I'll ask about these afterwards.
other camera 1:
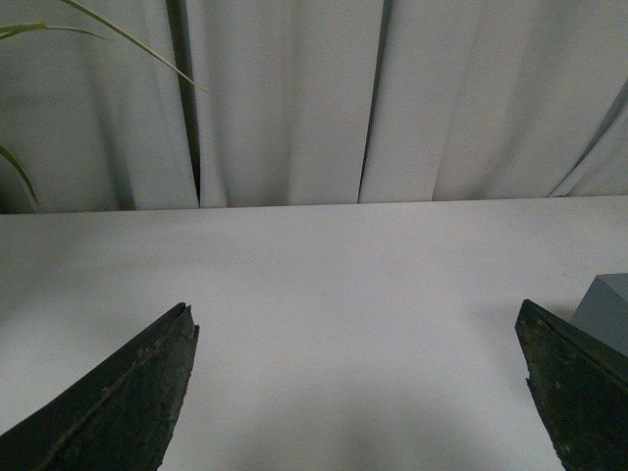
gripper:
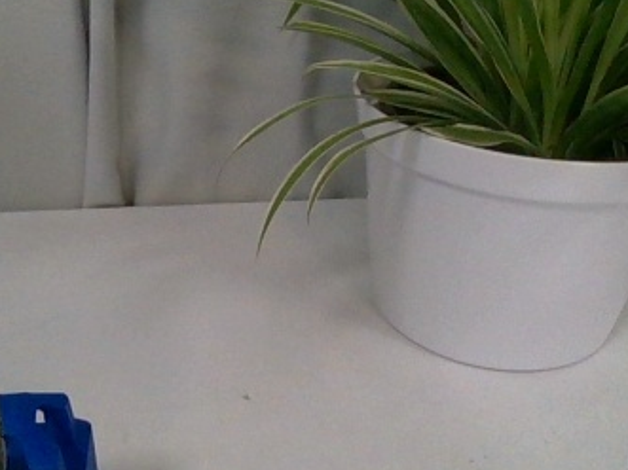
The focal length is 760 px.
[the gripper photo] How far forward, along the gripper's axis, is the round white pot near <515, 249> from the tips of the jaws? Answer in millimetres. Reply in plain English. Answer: Roughly 237 mm ahead of the tips.
